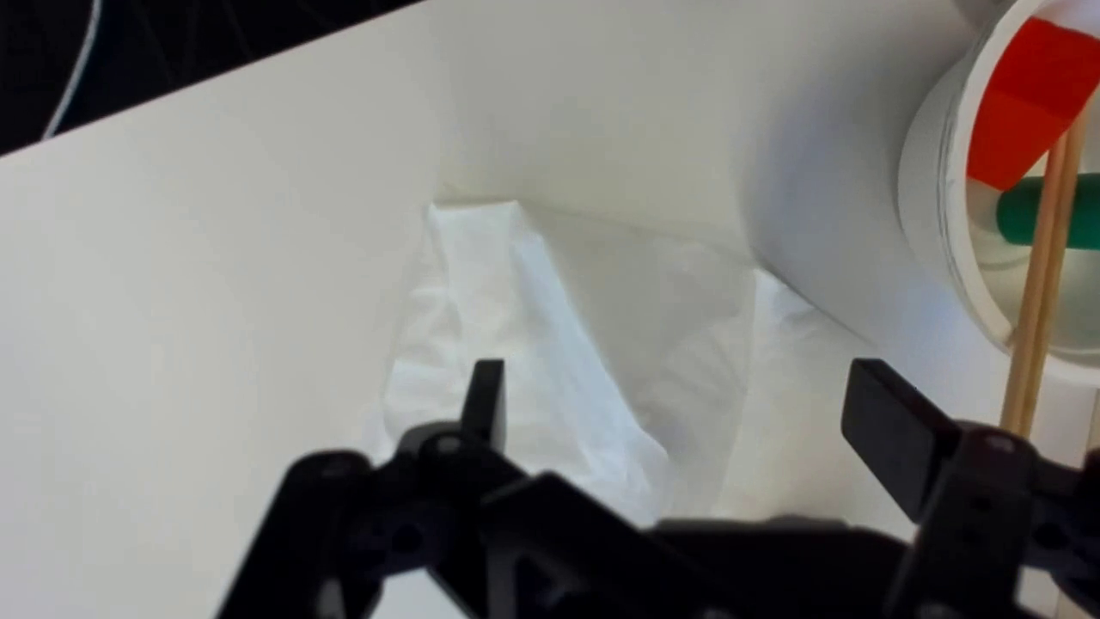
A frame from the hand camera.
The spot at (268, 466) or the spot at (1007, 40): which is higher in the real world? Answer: It's the spot at (1007, 40).
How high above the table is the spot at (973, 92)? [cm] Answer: It's 5.3 cm up.
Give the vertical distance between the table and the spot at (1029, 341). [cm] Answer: It's 5.8 cm up.
